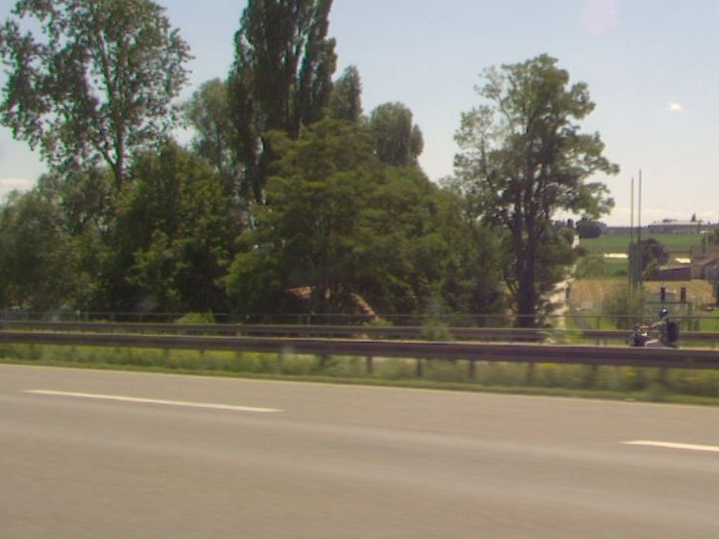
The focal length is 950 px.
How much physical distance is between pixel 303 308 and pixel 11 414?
33165 mm

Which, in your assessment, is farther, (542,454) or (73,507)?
(542,454)

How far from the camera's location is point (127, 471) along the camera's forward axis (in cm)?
936

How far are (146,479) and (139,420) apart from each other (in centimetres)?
484

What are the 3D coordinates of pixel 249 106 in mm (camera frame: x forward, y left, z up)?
(73231, 7580, 11353)

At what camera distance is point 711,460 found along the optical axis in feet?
28.8

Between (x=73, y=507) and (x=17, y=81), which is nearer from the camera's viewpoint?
(x=73, y=507)

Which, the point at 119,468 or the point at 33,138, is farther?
the point at 33,138

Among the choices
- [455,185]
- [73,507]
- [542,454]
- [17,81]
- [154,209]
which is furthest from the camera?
[17,81]

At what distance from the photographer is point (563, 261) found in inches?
2108

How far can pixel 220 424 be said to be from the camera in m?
12.8

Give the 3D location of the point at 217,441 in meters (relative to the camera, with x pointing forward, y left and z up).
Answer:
(11.24, 1.51, -1.85)

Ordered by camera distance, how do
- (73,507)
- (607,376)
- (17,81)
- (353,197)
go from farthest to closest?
(17,81) → (353,197) → (607,376) → (73,507)

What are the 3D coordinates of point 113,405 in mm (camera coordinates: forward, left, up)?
(15692, 3605, -1999)

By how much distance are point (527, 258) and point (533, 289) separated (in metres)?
2.06

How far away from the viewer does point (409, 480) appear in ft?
27.6

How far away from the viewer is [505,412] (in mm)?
13463

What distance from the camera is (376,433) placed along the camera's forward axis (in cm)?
1150

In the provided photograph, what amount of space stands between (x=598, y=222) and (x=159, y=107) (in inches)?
1447

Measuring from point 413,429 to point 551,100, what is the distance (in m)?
45.7

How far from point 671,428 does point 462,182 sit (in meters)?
47.7

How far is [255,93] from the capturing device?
243 ft

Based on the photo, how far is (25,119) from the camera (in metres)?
77.8
